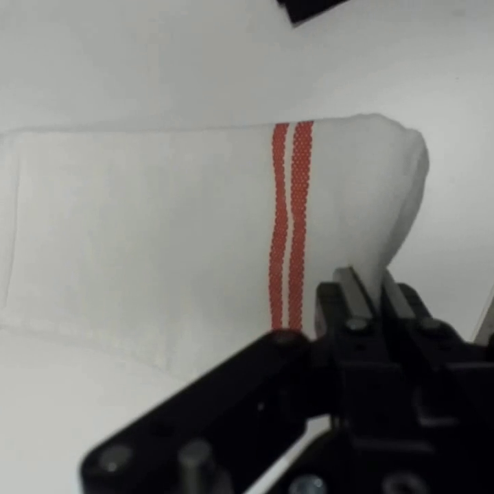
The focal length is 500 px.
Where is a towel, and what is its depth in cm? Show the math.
Location: (147, 244)
Opposite edges: (125, 132), (131, 356)
Size in the image = √((131 − 125)² + (356 − 132)²) = 224 px
True size ≈ 15.2 cm
Depth = focal length × true size ÷ size in the image = 500 × 15.2 ÷ 224 = 33.9 cm
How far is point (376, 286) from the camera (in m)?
0.157
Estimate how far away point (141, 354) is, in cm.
34.3
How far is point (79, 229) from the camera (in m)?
0.344
